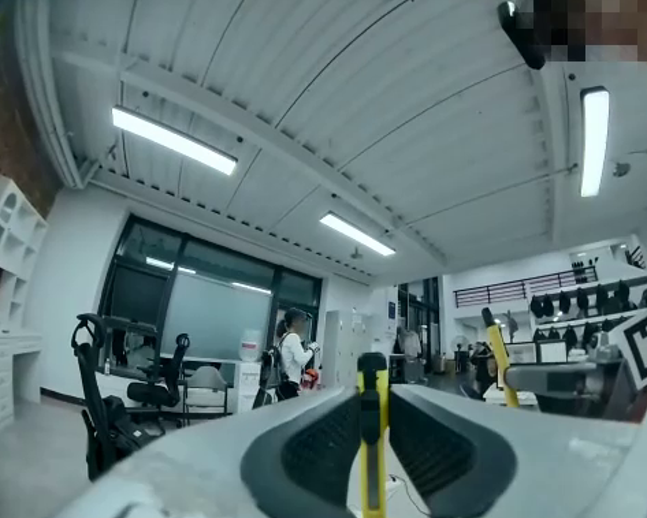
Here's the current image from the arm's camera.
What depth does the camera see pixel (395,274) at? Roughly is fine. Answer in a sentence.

The camera sees pixel (395,274) at a depth of 164 inches.

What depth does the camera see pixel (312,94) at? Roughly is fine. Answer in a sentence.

The camera sees pixel (312,94) at a depth of 55 inches.

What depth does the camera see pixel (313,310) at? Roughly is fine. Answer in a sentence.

The camera sees pixel (313,310) at a depth of 159 inches.

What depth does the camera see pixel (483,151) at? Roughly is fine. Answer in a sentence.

The camera sees pixel (483,151) at a depth of 56 inches.

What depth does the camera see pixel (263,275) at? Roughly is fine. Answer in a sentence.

The camera sees pixel (263,275) at a depth of 147 inches.

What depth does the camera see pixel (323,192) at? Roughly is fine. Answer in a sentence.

The camera sees pixel (323,192) at a depth of 94 inches.

